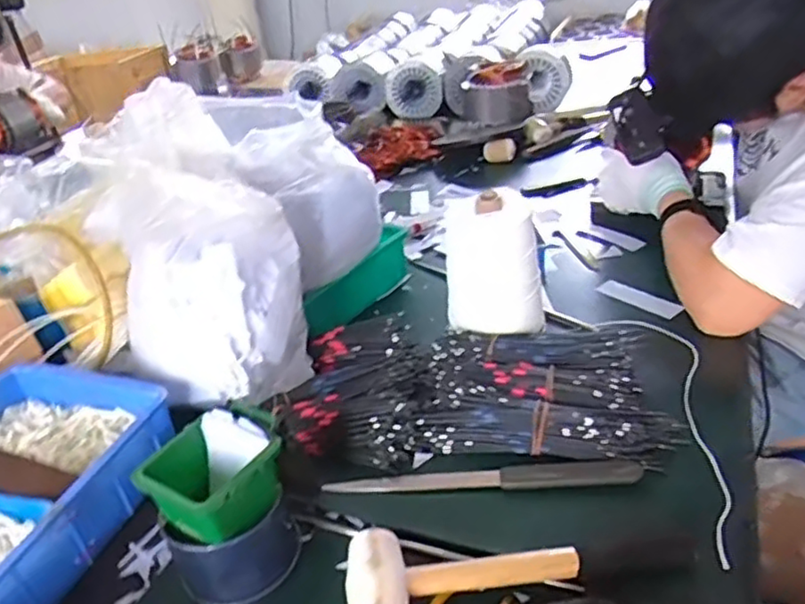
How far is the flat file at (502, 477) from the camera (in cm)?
59.7
